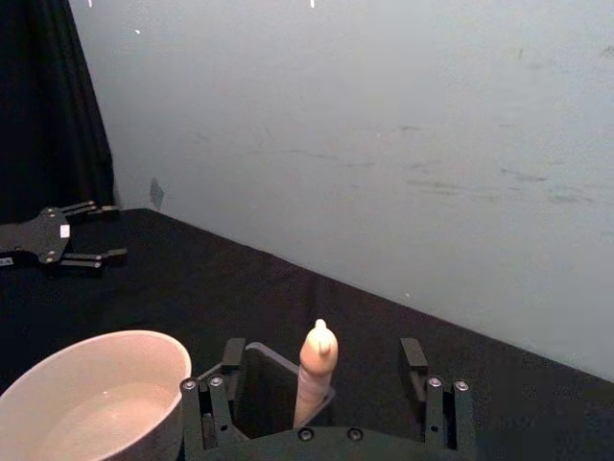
sensor-to-holder at (256, 383) distance (cm) ... 23
depth offset the spot at (544, 124) relative to the handle at (316, 370) (cm) ... 16
depth to the spot at (333, 77) (cm) ... 46
nearer to lens (the spot at (136, 424) / the spot at (485, 268)) ... spot at (136, 424)
farther from lens, the spot at (542, 169) or the spot at (312, 342) ... spot at (542, 169)
distance between the handle at (316, 370) and the spot at (485, 268) (cm) ... 30
